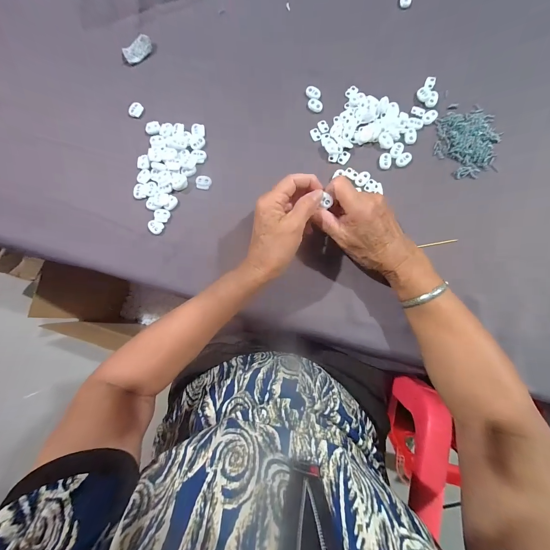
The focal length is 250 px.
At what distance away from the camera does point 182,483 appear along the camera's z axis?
196mm

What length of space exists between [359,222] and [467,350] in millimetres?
176

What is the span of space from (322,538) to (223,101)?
58.1cm

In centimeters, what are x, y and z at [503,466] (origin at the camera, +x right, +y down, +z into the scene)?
(21.6, 18.0, 23.8)

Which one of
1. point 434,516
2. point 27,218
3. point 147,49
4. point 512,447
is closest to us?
point 512,447

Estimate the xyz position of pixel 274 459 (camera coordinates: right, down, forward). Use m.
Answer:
(0.000, 0.167, 0.229)

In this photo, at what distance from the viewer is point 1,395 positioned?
3.499 ft

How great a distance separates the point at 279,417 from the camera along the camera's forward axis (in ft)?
0.945

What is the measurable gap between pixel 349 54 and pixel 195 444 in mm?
771

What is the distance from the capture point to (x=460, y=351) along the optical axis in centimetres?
26.9

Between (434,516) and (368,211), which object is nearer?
(368,211)

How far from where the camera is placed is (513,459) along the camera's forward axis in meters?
0.236

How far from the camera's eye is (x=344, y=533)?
7.35 inches

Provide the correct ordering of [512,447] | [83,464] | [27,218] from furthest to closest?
[27,218]
[512,447]
[83,464]

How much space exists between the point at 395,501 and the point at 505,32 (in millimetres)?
708

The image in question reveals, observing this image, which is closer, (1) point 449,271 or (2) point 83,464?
(2) point 83,464

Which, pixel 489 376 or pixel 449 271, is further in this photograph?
pixel 449 271

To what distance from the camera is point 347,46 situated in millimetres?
552

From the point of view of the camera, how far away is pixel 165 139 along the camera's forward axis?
1.218 feet

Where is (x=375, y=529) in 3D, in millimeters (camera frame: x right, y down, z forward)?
(75, 190, 189)

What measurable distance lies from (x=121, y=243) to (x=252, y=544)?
111.2 centimetres

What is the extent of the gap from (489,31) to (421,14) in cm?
13.2

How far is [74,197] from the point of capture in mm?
860
